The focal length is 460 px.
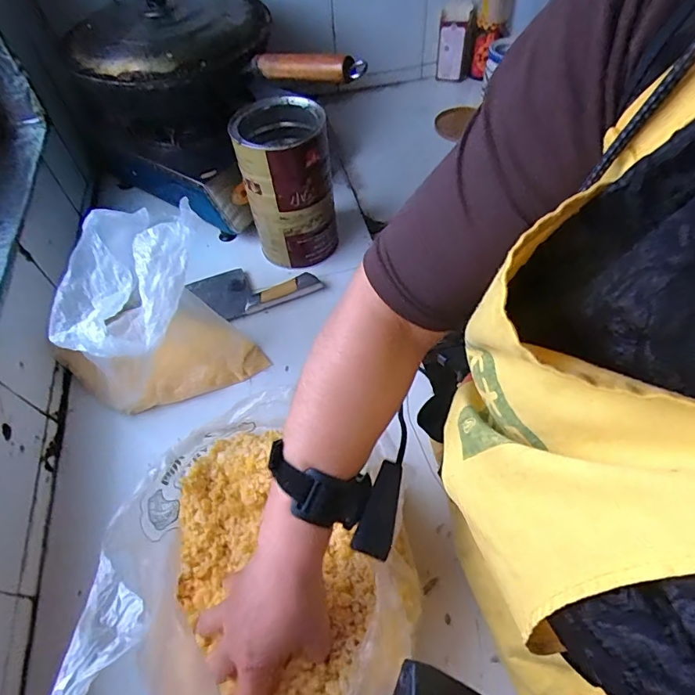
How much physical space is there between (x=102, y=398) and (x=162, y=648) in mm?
324

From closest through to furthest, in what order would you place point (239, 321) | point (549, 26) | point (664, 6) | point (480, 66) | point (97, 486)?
point (664, 6) → point (549, 26) → point (97, 486) → point (239, 321) → point (480, 66)

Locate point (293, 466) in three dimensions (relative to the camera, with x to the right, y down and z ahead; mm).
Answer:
(-38, 85, 325)

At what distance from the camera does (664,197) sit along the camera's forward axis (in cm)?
16.7

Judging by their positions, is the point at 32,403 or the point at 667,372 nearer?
the point at 667,372

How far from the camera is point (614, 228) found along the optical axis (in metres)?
0.181

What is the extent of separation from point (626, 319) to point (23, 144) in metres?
0.864

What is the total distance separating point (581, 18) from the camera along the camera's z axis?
7.18 inches

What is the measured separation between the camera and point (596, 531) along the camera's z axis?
183mm

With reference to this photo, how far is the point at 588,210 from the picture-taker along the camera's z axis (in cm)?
18.4

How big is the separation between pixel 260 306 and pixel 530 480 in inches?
20.20

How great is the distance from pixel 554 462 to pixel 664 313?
7.9 centimetres

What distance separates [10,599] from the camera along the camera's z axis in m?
0.436

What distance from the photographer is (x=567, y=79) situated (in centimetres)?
19.0

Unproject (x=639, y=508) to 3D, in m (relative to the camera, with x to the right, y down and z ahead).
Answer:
(0.108, 0.060, 0.169)

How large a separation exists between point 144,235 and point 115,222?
86 millimetres

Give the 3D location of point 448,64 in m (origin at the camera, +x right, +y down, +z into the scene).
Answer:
(0.220, -0.619, 0.997)

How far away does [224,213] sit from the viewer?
71.8 centimetres

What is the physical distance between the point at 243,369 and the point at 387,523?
0.332m

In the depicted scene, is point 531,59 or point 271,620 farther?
point 271,620

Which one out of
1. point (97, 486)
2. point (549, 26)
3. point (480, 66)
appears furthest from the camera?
point (480, 66)

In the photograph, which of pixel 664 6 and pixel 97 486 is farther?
pixel 97 486

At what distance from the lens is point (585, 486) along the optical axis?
0.188 meters
